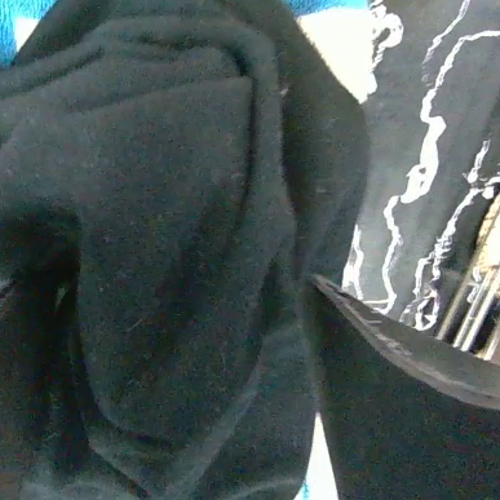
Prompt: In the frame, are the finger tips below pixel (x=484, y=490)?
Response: no

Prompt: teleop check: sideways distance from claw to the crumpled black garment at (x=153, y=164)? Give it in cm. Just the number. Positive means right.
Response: -0.4

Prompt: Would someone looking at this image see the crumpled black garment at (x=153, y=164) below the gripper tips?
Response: no

